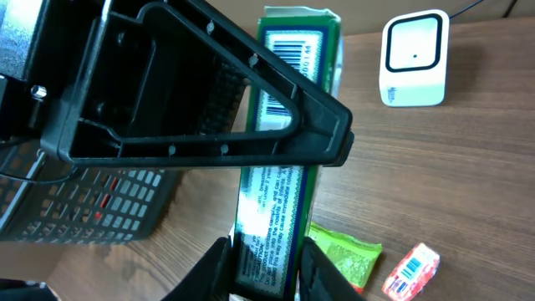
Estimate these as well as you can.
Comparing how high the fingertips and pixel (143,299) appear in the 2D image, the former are higher.
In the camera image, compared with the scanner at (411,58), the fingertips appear lower.
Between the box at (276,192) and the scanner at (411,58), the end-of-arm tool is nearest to the box.
